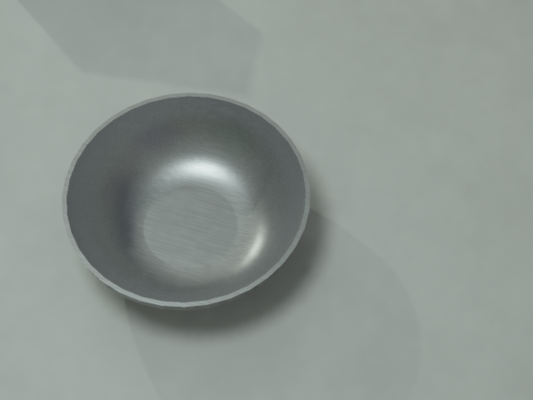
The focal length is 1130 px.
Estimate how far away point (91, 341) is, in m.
0.725
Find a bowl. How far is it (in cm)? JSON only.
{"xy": [186, 201], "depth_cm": 77.3}
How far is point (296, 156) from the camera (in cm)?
74.1
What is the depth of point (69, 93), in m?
0.824
